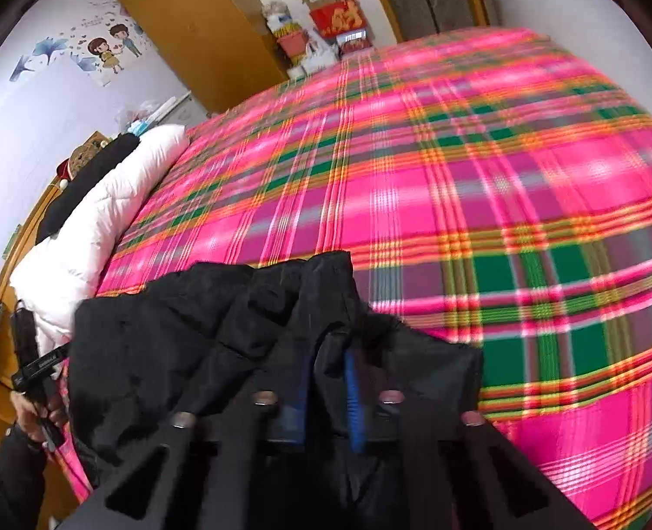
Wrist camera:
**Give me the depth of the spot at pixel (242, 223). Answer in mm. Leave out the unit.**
390

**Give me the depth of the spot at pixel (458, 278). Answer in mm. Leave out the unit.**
207

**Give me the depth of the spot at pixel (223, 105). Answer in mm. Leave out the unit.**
1897

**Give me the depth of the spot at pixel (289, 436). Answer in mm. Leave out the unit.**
62

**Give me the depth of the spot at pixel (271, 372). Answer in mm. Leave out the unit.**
90

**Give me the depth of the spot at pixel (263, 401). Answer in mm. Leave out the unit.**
73

